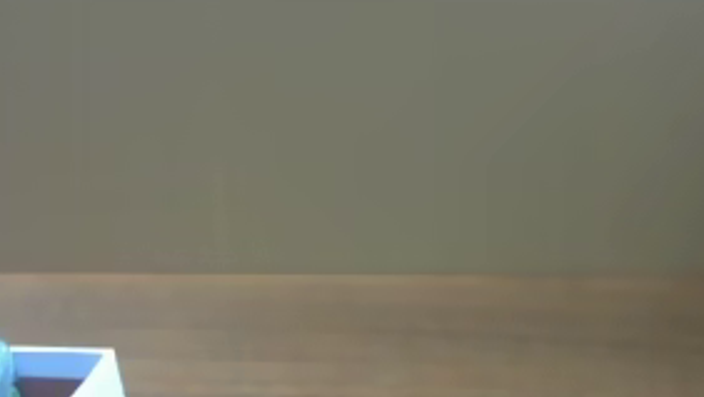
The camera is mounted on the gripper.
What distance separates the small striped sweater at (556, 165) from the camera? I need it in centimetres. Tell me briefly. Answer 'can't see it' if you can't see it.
can't see it
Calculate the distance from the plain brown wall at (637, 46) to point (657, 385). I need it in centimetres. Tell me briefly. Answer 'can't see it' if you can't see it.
A string stretched from the plain brown wall at (637, 46) to point (657, 385) would measure 24 cm.
